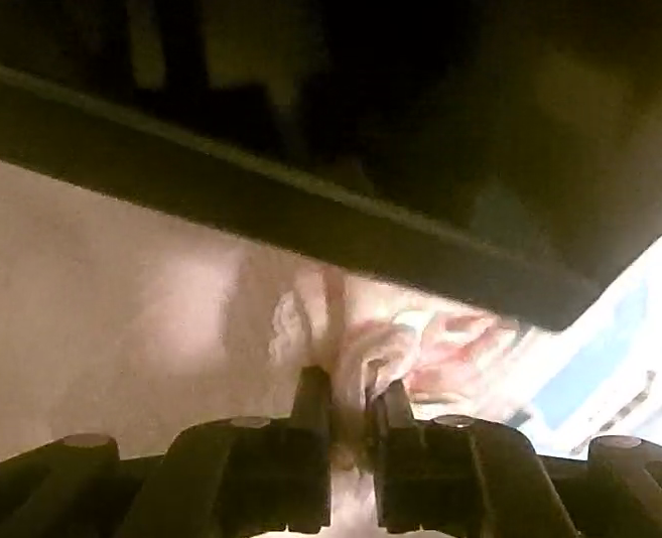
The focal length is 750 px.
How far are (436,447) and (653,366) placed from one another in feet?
0.644

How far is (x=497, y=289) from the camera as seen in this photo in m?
0.178

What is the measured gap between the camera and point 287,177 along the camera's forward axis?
140 millimetres

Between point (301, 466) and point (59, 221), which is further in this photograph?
point (59, 221)

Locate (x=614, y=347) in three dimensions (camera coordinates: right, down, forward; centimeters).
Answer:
(10.2, 3.0, 25.7)

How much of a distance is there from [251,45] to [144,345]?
10.8 centimetres

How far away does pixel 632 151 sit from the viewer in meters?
0.149

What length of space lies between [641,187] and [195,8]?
0.106 metres

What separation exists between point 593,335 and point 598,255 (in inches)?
3.41

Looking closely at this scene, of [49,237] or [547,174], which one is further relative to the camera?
[49,237]

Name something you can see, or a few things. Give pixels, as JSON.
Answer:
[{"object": "crumpled pinkish-white cloth", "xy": [423, 335]}]

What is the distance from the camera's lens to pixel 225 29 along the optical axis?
0.376 feet

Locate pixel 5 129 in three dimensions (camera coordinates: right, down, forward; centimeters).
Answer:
(-5.7, -2.4, 12.2)

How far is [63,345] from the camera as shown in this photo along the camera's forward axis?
0.181 meters

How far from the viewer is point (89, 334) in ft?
0.617

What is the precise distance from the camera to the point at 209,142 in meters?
0.132

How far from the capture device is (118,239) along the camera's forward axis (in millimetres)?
204
